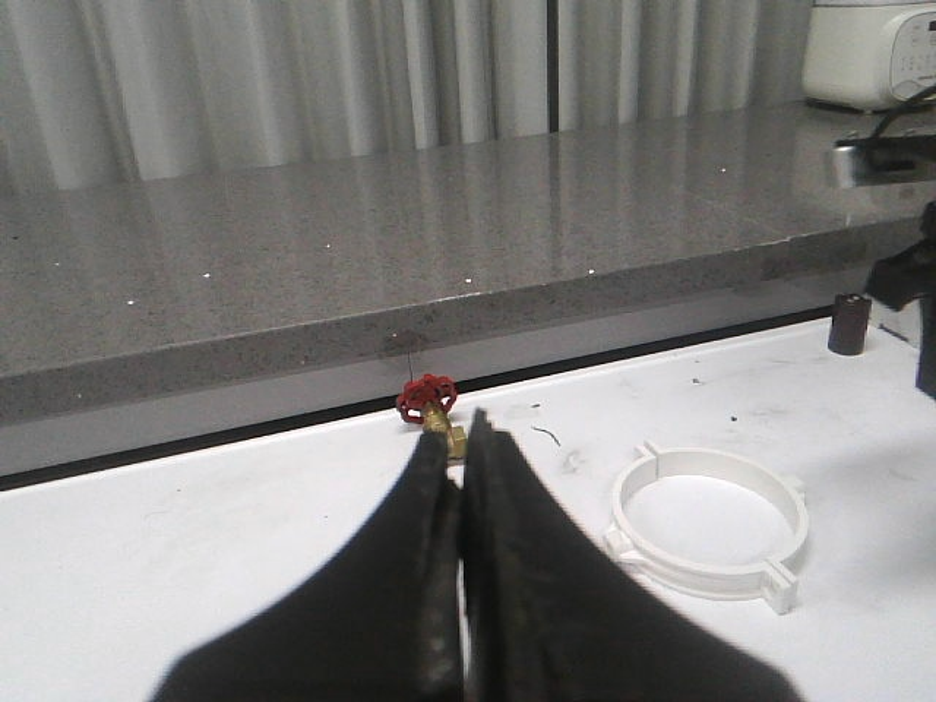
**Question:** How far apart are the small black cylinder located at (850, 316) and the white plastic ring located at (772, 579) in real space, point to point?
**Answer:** 33.7 centimeters.

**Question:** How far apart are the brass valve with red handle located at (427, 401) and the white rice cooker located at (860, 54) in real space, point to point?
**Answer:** 105.1 centimeters.

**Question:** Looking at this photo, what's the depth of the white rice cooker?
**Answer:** 120.5 centimeters.

